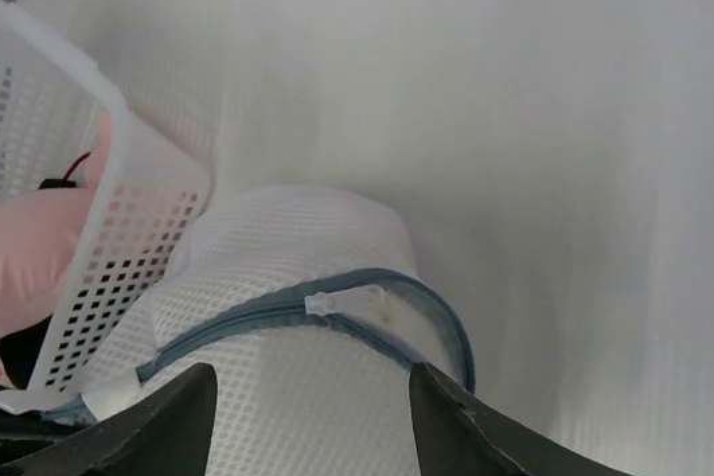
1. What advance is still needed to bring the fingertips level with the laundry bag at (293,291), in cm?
4.4 cm.
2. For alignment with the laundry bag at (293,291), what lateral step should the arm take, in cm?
0.7 cm to the left.
